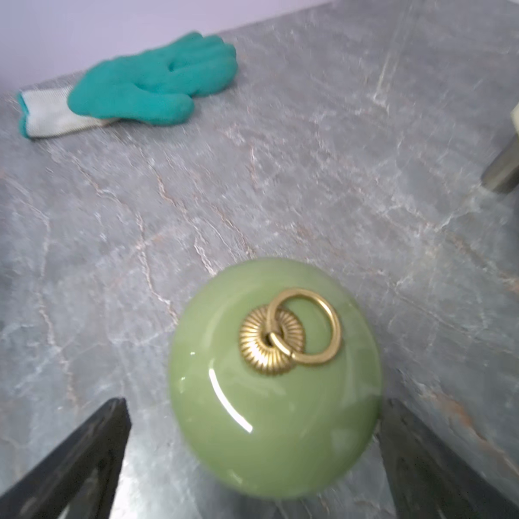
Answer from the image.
1. The teal glove @ x=142, y=87 within 740 mm of the fingers' ends? Answer yes or no.
Yes.
2. The olive green tea canister within 40 mm of the fingers' ends? Answer yes or no.
Yes.
